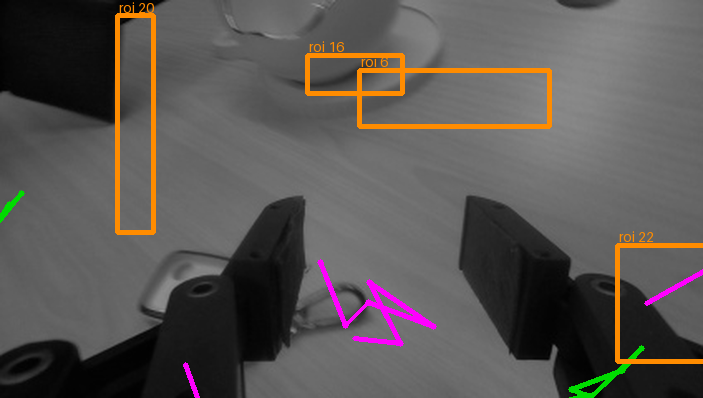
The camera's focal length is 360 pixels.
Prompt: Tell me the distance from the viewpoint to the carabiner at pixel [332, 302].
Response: 18.6 centimetres

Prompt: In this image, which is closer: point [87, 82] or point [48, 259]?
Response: point [48, 259]

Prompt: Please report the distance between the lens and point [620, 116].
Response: 22.2 centimetres

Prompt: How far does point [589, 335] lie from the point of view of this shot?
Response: 6.0 centimetres

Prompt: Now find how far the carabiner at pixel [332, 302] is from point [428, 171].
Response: 10.2 centimetres

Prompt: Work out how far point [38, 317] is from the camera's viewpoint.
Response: 22.4 centimetres

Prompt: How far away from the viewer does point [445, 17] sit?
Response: 34.9 centimetres

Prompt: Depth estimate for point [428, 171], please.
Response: 22.9 centimetres

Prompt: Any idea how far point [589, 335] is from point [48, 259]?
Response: 32.1 centimetres

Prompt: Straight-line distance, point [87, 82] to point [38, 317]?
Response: 22.0 centimetres

